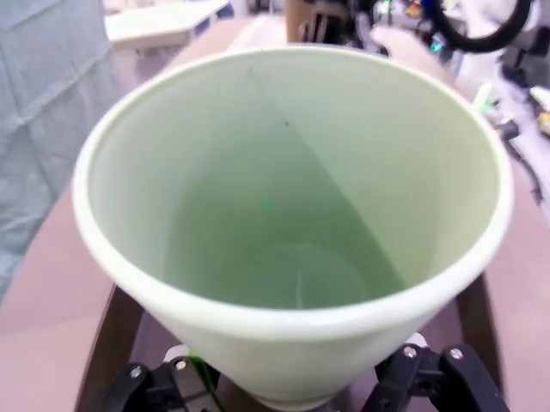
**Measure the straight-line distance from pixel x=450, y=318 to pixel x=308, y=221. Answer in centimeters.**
16.5 centimeters

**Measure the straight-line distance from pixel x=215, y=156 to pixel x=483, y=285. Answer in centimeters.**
22.1 centimeters

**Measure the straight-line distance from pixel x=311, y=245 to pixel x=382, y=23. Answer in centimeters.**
221.4 centimeters

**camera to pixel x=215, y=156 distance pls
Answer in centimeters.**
11.5 centimeters

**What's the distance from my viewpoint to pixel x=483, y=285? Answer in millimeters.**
204 millimeters

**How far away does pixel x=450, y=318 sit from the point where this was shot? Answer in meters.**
0.212 meters

